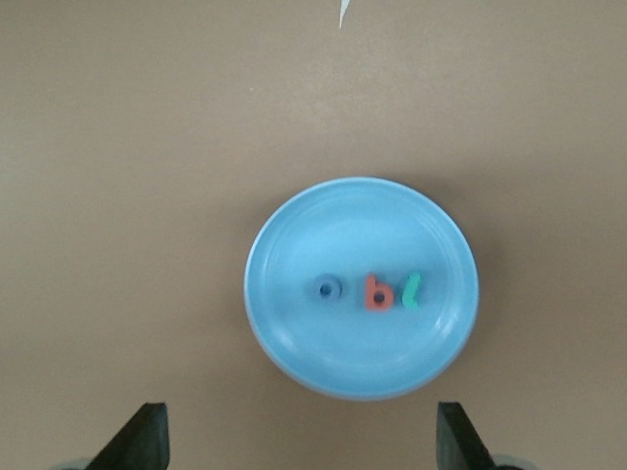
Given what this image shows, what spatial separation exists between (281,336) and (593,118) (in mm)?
316

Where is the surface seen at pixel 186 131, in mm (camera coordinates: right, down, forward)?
(-107, -88, 392)

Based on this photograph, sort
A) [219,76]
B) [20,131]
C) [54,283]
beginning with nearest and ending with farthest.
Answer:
[219,76]
[20,131]
[54,283]

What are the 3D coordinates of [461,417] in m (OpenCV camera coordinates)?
(0.044, 0.055, 0.134)

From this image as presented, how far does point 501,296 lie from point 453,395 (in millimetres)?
105

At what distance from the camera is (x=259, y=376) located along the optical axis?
43.6 cm

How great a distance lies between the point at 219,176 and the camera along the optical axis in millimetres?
397

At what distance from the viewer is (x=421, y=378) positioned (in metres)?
0.394

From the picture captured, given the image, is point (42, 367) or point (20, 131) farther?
point (42, 367)

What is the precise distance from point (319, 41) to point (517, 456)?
418 millimetres

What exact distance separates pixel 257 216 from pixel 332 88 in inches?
4.94

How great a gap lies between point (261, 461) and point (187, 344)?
5.57 inches

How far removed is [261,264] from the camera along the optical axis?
392 mm

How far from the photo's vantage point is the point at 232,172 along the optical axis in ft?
1.297

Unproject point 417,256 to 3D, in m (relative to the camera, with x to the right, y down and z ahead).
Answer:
(0.089, 0.019, 0.387)

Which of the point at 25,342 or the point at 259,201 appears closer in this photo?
the point at 259,201

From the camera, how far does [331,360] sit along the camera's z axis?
0.413 m

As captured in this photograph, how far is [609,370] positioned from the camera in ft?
1.301

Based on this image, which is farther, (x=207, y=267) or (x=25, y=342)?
(x=25, y=342)

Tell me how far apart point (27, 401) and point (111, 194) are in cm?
24.0

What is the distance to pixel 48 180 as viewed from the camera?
415 mm

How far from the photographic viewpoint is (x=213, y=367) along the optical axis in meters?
0.439

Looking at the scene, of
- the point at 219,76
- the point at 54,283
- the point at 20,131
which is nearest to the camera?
the point at 219,76
